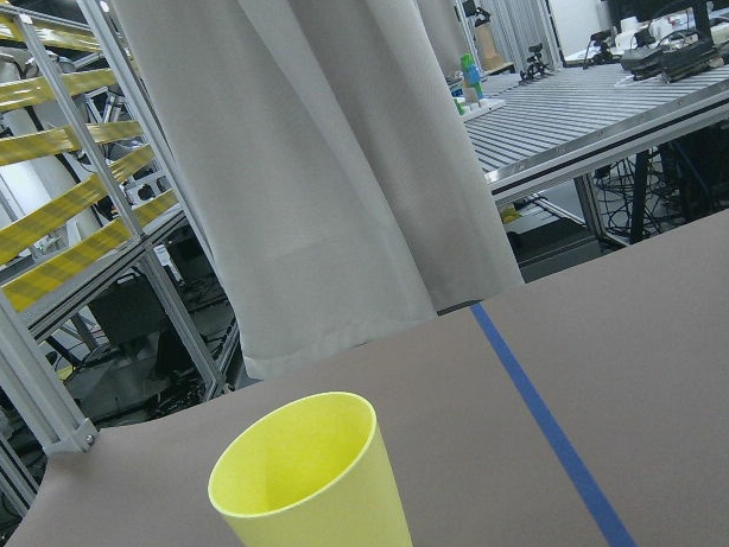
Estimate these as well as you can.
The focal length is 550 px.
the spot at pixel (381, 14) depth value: 88.3 cm
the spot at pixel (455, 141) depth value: 94.4 cm
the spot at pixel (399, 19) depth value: 87.9 cm
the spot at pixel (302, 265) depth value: 105.2 cm
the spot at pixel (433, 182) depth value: 100.8 cm
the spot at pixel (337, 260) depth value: 104.7 cm
